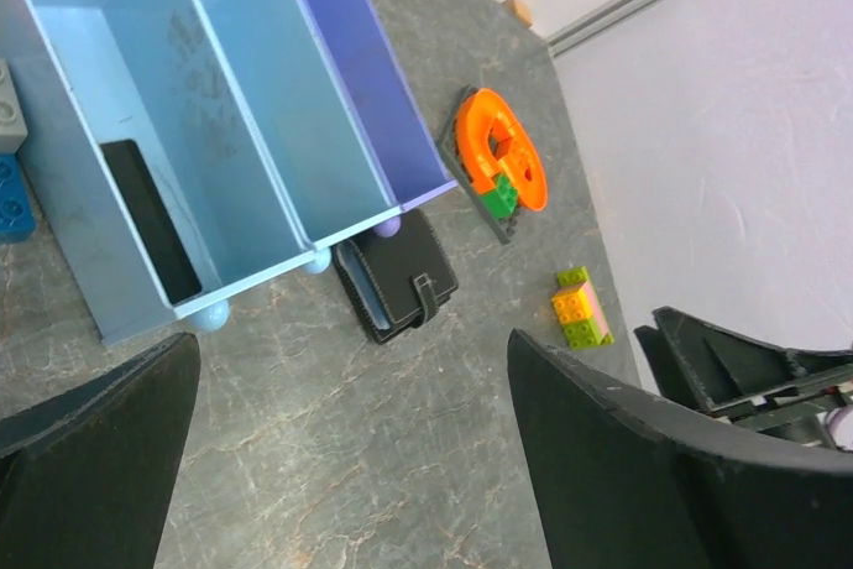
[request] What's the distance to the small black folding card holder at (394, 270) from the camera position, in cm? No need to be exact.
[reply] Approximately 37 cm.
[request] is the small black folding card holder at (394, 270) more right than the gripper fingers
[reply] Yes.
